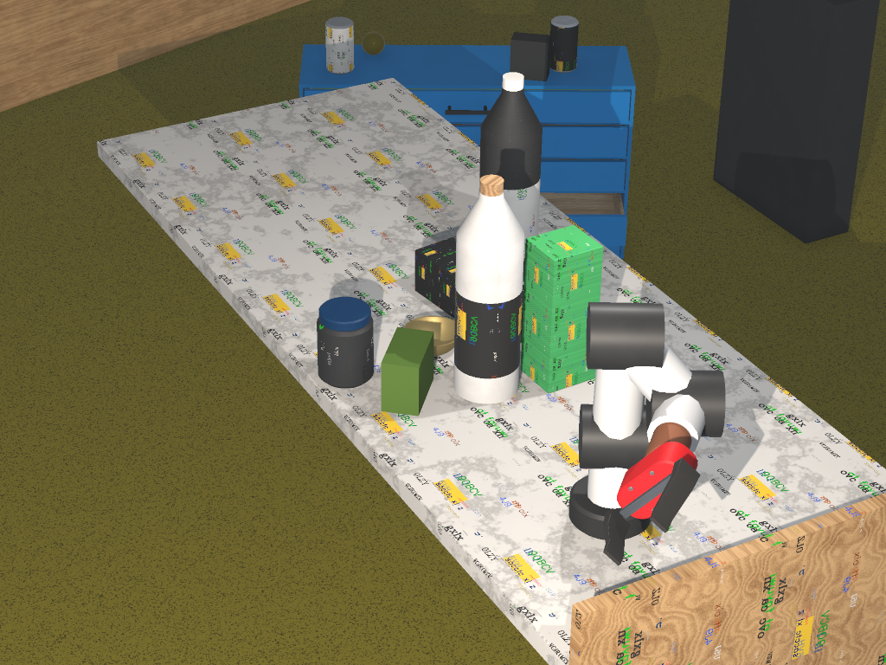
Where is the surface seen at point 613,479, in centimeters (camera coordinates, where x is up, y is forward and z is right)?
(-17.4, 233.9, 20.3)

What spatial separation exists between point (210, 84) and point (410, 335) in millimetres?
3263

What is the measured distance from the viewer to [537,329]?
8.576ft

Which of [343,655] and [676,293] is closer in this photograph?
[343,655]

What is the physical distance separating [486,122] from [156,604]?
54.53 inches

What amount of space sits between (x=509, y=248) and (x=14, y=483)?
1877mm

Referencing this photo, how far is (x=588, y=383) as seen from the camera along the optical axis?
2.660m

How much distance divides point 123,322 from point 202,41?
5.409 ft

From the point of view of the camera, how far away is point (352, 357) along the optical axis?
2610 mm

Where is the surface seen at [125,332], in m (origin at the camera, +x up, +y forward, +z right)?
(0.001, 4.561, -0.738)

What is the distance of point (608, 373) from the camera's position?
2.243 metres

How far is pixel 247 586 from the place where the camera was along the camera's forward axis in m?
3.777

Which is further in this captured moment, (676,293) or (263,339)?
(676,293)

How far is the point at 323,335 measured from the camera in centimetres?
260.5

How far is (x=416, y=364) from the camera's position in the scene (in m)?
2.554

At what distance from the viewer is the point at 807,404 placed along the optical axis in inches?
170.73
